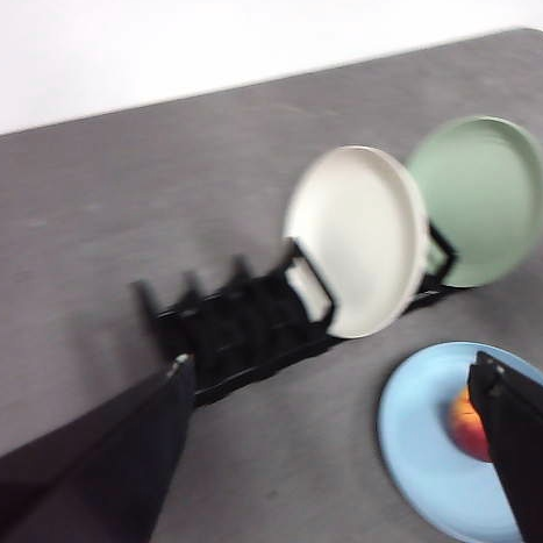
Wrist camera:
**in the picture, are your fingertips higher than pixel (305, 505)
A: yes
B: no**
A

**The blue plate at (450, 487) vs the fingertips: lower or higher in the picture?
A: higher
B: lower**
B

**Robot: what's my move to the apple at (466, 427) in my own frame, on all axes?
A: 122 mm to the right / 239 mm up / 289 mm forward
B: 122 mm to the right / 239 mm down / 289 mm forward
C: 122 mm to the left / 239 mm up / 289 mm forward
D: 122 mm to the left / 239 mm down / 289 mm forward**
B

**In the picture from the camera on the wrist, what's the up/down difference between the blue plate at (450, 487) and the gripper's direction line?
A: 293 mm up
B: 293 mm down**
B

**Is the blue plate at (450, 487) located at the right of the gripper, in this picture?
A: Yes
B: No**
A

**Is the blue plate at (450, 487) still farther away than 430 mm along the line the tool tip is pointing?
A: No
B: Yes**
A

